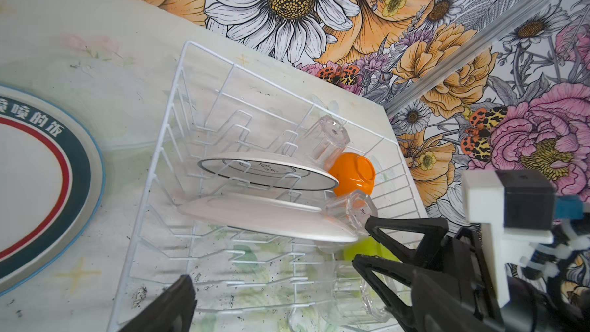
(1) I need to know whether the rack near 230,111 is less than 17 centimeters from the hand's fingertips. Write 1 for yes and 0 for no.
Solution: 0
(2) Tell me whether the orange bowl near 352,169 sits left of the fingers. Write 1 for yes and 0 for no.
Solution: 0
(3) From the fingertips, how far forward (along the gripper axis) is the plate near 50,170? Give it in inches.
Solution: approximately 5.4 inches
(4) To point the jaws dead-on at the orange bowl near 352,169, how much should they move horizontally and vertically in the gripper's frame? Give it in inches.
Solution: 3.9 inches to the right / 4.7 inches down
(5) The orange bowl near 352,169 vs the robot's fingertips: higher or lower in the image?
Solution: higher
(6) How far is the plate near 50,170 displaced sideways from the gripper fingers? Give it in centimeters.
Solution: 25.4 centimeters to the left
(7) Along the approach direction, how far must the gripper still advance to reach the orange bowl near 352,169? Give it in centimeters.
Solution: approximately 32.3 centimeters
